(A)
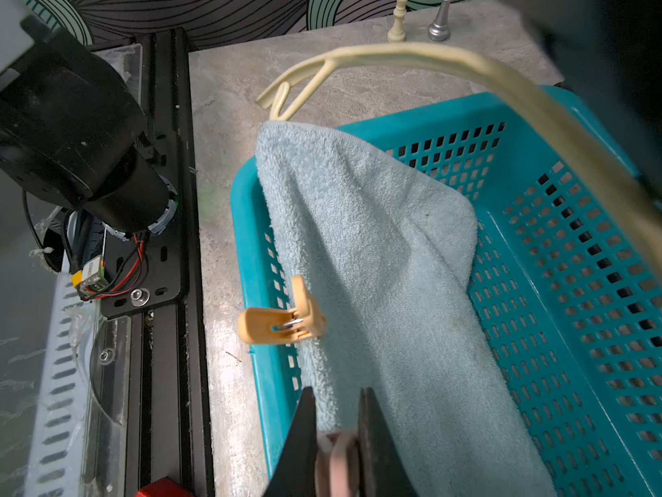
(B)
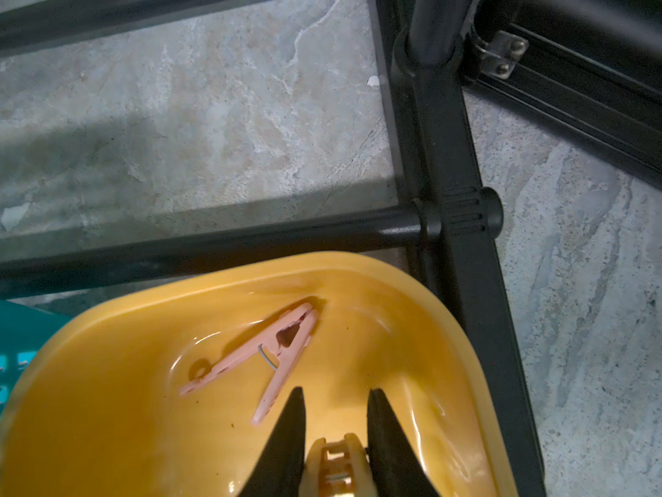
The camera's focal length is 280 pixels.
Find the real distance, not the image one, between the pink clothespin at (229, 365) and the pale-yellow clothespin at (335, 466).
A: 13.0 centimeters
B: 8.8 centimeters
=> B
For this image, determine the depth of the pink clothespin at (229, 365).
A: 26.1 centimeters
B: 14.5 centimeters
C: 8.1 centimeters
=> B
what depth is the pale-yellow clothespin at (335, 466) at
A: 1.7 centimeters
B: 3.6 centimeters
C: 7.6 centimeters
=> C
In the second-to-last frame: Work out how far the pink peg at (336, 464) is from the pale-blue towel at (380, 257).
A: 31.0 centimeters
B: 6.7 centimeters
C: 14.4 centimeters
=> C
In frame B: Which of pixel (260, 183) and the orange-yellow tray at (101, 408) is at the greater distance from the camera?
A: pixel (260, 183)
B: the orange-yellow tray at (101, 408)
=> A
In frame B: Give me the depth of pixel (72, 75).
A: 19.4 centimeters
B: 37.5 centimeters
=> A
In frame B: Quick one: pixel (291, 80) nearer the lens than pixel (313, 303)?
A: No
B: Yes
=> A
